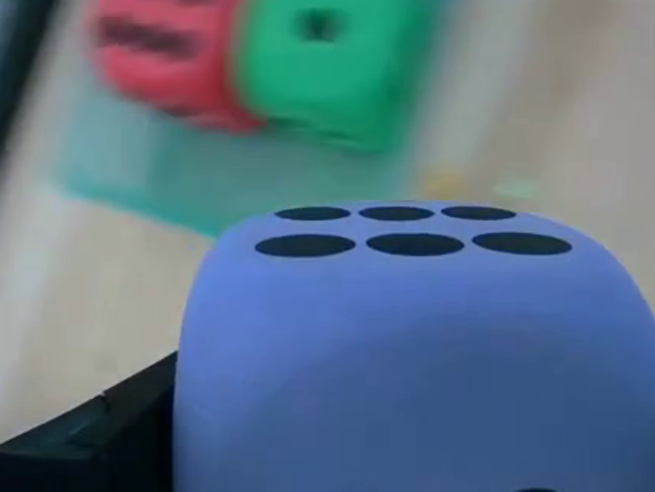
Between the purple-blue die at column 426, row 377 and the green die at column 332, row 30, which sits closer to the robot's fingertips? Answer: The purple-blue die
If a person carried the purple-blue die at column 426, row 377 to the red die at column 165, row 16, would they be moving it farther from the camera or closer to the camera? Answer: Farther
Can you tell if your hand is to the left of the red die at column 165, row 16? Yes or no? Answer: No
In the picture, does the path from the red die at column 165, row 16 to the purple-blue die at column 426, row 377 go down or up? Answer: Down
